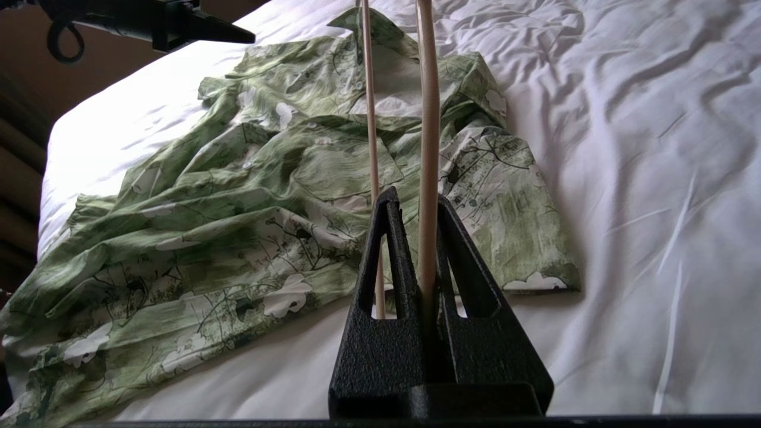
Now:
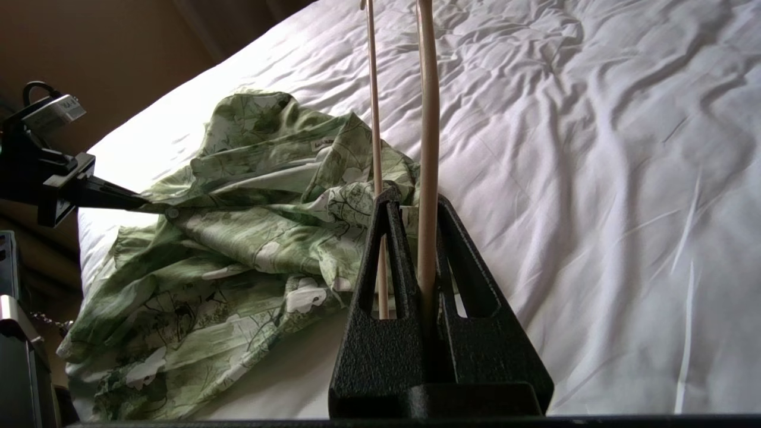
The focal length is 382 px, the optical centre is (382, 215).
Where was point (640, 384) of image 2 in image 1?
[615, 392]
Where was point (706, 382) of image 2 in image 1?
[686, 394]
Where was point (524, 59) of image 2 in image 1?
[519, 46]
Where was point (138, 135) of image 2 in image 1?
[115, 103]
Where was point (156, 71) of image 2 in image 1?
[147, 44]
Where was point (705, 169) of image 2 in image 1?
[701, 167]
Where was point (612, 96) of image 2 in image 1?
[608, 87]
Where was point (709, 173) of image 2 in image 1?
[705, 171]
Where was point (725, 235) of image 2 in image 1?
[717, 237]
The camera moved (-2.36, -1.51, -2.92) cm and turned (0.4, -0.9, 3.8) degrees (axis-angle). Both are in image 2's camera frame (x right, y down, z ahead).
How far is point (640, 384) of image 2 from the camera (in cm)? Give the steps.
In image 1: (615, 392)
Lens distortion: small
Without the rotation = (615, 392) rotated by (-0.4, 0.9, -3.8) degrees = (636, 381)
Parallax in x = 636 - 640 = -4 px, too small to triangulate
Depth ~ 27.7 cm
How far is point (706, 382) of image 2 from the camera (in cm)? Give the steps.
In image 1: (686, 394)
Lens distortion: small
Without the rotation = (686, 394) rotated by (-0.4, 0.9, -3.8) degrees = (708, 379)
Parallax in y = 379 - 382 = -3 px, too small to triangulate
Depth ~ 26.6 cm
